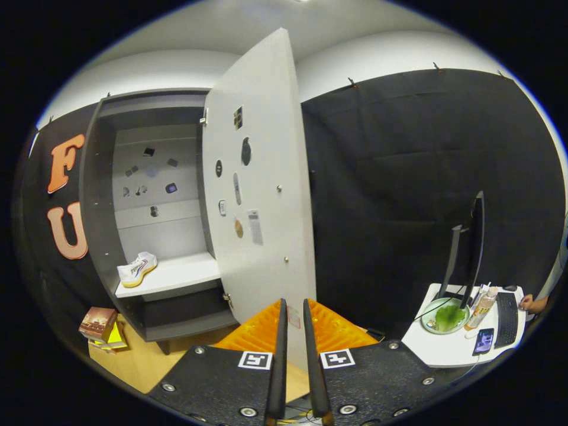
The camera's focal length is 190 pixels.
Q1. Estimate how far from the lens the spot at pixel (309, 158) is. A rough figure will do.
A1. 122 cm.

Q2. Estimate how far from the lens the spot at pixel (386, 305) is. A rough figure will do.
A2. 90 cm.

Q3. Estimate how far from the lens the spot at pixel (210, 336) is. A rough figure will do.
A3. 54 cm.

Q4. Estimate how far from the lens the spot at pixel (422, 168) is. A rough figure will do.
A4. 72 cm.

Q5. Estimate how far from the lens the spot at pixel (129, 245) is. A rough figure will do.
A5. 56 cm.

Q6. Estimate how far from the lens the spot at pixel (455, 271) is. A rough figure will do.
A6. 64 cm.

